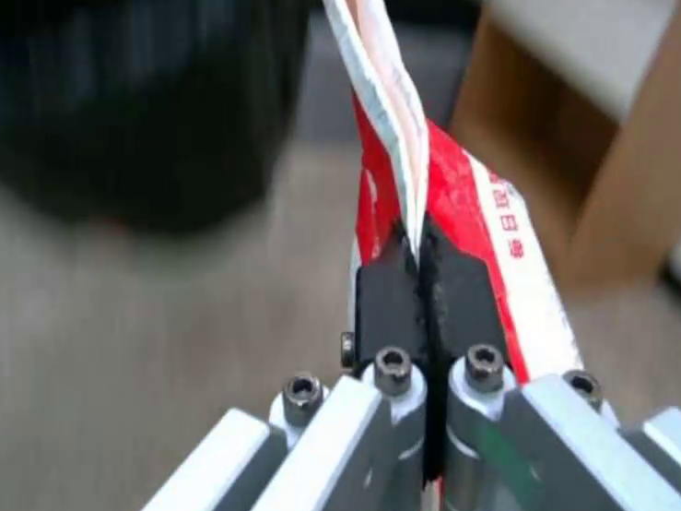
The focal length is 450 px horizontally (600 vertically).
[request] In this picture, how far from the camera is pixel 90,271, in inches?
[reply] The depth is 25.3 inches.
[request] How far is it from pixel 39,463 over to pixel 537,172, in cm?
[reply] My estimate is 96.1 centimetres.
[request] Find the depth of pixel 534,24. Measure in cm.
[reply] Estimated at 77.8 centimetres.
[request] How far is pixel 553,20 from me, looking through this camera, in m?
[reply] Depth: 0.741 metres.
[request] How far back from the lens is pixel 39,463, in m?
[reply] The depth is 0.469 metres.
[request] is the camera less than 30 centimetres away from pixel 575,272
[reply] Nope.
